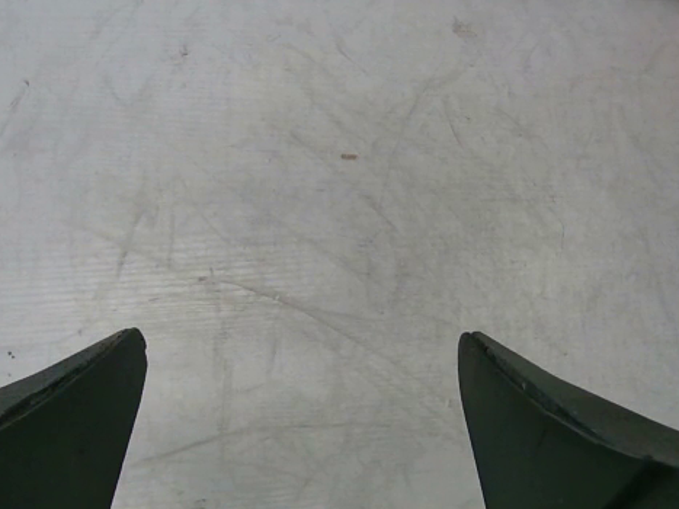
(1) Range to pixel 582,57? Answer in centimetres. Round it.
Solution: Around 43 centimetres.
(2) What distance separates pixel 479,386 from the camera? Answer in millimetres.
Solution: Around 129 millimetres.
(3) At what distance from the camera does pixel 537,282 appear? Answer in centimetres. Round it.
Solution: Around 39 centimetres.
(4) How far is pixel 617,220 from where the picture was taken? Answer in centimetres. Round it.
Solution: Around 41 centimetres.
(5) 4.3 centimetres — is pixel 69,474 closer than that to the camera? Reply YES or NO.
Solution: NO.
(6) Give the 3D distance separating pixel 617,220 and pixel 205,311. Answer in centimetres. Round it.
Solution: Around 29 centimetres.
